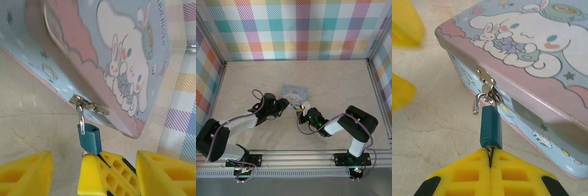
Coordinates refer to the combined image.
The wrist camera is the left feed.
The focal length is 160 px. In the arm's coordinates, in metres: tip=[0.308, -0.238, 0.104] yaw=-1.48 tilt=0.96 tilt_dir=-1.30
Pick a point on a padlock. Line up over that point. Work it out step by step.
Padlock: pixel (89, 139)
Going straight down, the gripper lands at: (13, 121)
Gap right in the picture: about 0.041 m
Gap up in the picture: about -0.020 m
Picture right, in the arm's axes = (cos(yaw), sin(yaw)) = (cos(-1.48), sin(-1.48)) = (0.091, -0.996)
Picture up, in the arm's axes = (-sin(yaw), cos(yaw)) = (0.996, 0.091)
Move = gap right * picture right + gap up * picture up = 0.041 * (0.091, -0.996) + (-0.020) * (0.996, 0.091) = (-0.016, -0.043) m
Target = tip + move = (0.308, -0.238) + (-0.016, -0.043) = (0.292, -0.281) m
Distance to move = sqrt((-0.016)^2 + (-0.043)^2) = 0.046 m
Lined up to begin with (within 0.02 m)? 0.046 >= 0.02, so no
